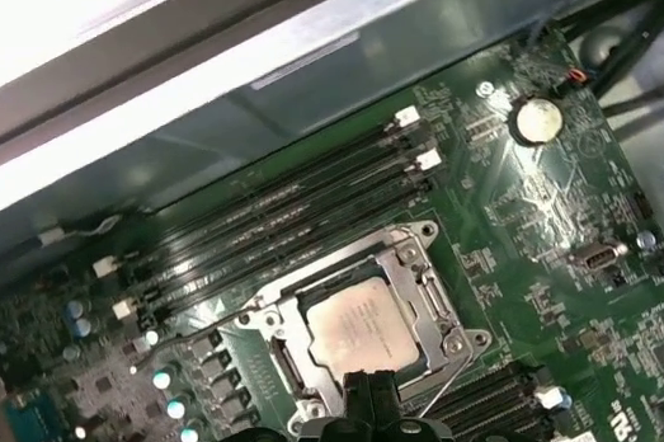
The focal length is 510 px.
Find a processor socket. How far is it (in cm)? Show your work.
Position in the image: (367, 309)
Edge pixels: (279, 368), (444, 291)
Apparent size = √((444 − 279)² + (368 − 291)²) = 182 px
Physical size ≈ 8.3 cm
Depth = focal length × physical size / apparent size = 510 × 8.3 / 182 = 23.3 cm
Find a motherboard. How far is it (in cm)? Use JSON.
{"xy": [457, 239], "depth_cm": 23.1}
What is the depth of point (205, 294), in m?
0.234
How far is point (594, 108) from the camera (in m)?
0.230
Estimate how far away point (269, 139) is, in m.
0.202
